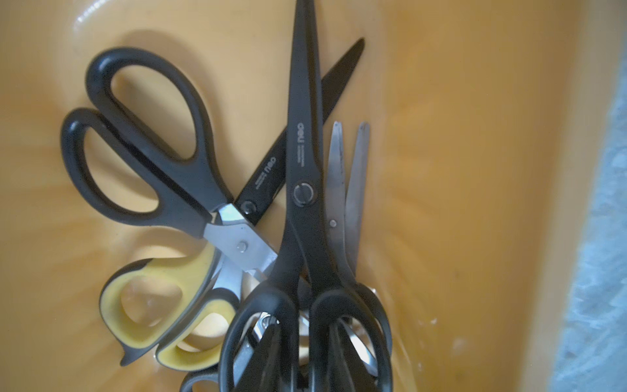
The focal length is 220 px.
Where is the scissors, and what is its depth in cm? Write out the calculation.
Pixel: (186, 183)
Endpoints: (157, 358), (179, 70)
Apparent size = √((179 - 157)² + (358 - 70)²) = 289 px
Real size ≈ 13.8 cm
Distance = focal length × real size / apparent size = 220 × 13.8 / 289 = 10.5 cm
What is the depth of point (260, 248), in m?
0.10
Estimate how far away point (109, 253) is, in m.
0.12
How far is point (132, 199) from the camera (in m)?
0.12
